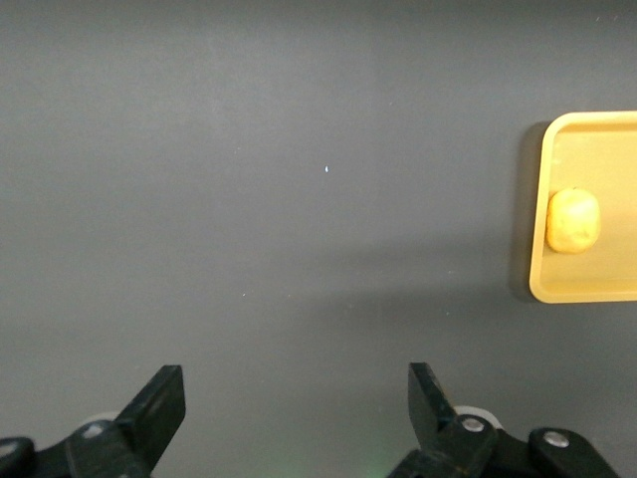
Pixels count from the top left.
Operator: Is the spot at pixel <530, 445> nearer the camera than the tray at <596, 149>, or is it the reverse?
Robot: The spot at pixel <530, 445> is nearer the lens.
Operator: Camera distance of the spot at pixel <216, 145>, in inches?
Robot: 20.7 inches.
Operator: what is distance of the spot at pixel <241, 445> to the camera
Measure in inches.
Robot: Looks like 24.7 inches.
